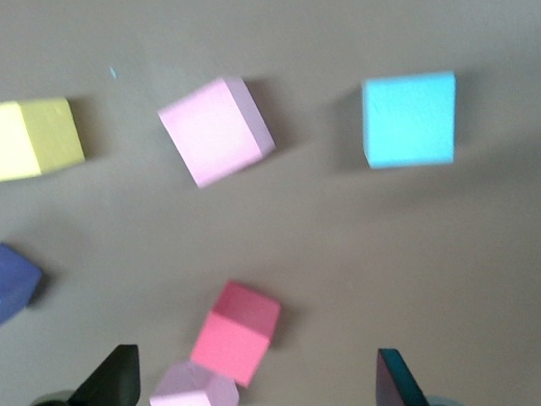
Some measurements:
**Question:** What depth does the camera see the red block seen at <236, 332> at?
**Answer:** Around 0.358 m.

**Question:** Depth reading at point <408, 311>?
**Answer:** Around 0.388 m.

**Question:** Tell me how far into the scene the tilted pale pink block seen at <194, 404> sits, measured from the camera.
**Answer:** Around 0.391 m.

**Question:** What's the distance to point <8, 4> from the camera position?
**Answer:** Around 0.373 m.

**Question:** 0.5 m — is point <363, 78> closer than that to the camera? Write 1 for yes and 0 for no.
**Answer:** 1

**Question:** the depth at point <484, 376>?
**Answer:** Around 0.393 m.

